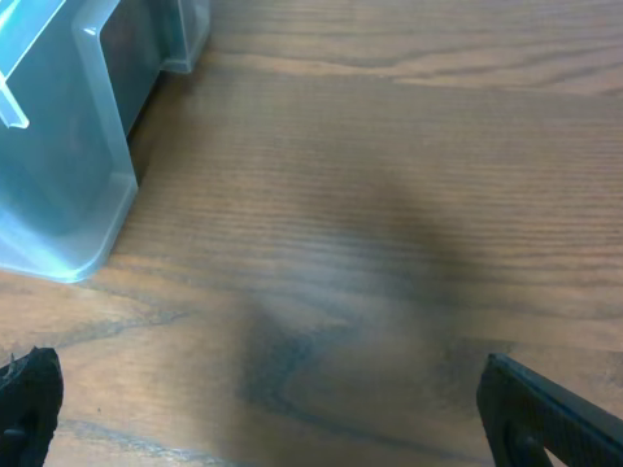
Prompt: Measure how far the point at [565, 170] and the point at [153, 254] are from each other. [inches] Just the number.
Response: 9.8

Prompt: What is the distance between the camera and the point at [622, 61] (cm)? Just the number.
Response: 32.7

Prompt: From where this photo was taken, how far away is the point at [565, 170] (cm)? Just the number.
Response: 27.1

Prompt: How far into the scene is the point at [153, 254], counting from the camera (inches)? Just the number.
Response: 8.7

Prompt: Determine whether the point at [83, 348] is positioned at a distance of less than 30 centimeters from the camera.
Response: yes

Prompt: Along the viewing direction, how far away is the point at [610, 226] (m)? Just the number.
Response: 0.252

